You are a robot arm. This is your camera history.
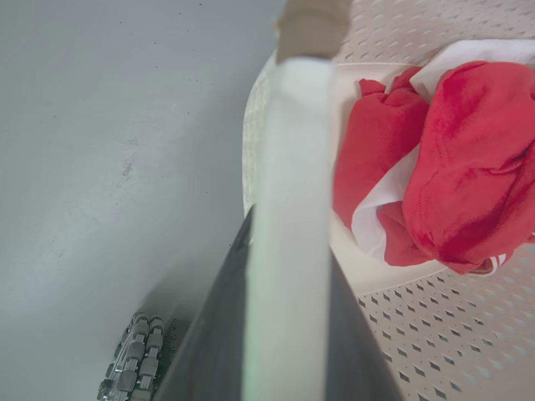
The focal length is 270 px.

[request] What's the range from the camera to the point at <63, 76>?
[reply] 20.8 centimetres
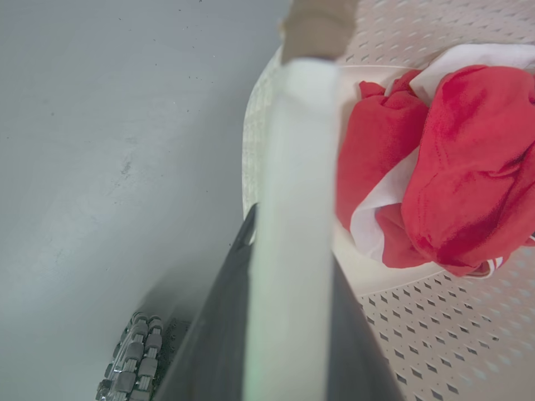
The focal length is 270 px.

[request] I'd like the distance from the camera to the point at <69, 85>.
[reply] 21.0 centimetres
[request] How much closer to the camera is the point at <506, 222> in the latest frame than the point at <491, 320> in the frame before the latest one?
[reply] 5.1 centimetres
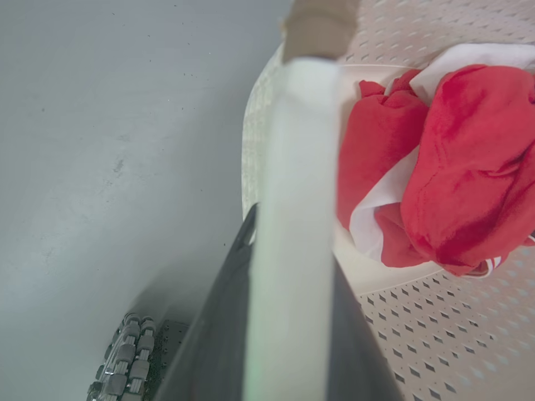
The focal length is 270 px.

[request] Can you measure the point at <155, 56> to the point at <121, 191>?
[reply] 11.1 centimetres
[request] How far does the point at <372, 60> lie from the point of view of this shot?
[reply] 20.8 centimetres
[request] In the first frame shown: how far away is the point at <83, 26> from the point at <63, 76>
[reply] 4.1 centimetres
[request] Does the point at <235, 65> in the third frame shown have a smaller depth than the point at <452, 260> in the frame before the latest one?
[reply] No
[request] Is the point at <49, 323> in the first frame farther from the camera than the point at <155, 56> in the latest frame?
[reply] Yes
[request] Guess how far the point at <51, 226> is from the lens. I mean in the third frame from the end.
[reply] 23.3 centimetres
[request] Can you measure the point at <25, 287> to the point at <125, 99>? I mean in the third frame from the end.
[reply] 18.4 centimetres
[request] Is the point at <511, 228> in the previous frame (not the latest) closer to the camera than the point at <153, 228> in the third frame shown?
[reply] Yes
